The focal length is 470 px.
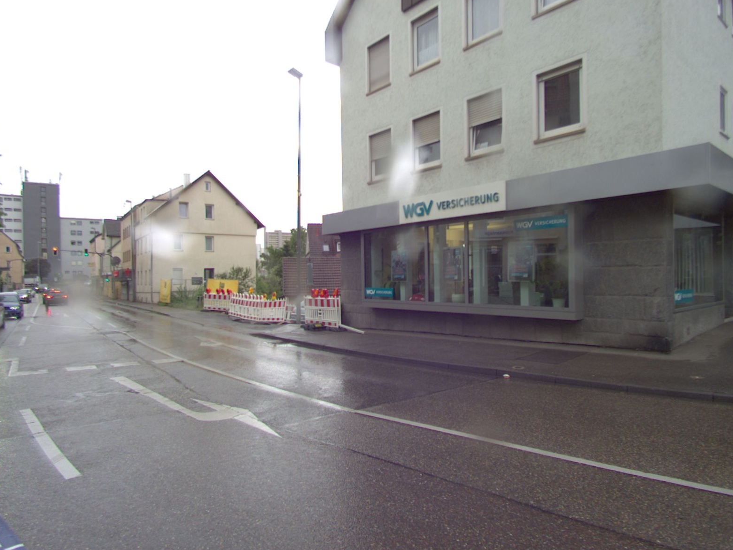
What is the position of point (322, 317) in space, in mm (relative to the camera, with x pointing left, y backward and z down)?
(1480, -15624, 1380)

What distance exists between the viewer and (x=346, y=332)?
14.8 meters

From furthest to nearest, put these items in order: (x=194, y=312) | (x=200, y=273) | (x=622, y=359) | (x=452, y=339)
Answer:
(x=200, y=273) > (x=194, y=312) > (x=452, y=339) > (x=622, y=359)

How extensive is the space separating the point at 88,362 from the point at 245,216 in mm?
35530

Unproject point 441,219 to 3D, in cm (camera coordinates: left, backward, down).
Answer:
(-190, -1189, -138)

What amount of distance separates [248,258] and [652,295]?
39.2 metres

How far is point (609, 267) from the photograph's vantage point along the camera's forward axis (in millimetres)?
9523

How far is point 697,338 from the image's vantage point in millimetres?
9714

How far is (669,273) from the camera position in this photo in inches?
347

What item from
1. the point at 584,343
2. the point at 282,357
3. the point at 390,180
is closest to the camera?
the point at 584,343

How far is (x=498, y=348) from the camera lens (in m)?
10.7

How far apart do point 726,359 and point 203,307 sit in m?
27.1

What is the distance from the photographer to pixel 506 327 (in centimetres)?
1126

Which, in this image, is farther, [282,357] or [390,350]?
[282,357]

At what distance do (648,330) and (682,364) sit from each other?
41.6 inches

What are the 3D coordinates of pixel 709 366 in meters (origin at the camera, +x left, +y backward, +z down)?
(-5.58, -7.86, 1.46)

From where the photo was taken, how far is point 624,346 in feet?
30.8

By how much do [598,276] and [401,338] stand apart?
509 centimetres

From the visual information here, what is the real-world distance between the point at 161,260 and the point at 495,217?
116 ft

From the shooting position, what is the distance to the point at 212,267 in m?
42.3

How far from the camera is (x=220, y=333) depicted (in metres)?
26.9

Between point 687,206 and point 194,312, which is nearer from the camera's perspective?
point 687,206

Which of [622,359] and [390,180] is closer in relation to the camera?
[622,359]
